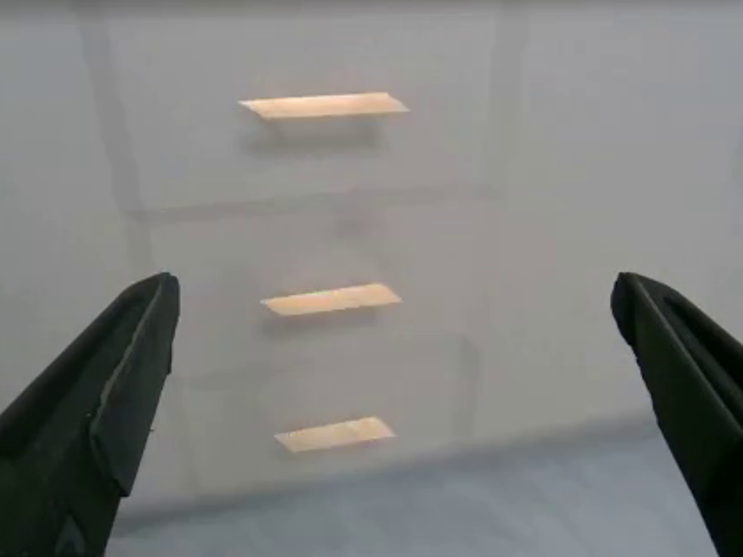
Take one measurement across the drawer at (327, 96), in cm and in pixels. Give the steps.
True size ≈ 37.5 cm
Opposite edges: (123, 101), (487, 93)
Apparent size = √((487 − 123)² + (101 − 93)²) = 364 px
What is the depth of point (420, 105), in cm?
62.1
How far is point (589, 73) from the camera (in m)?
0.656
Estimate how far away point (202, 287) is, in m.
0.662
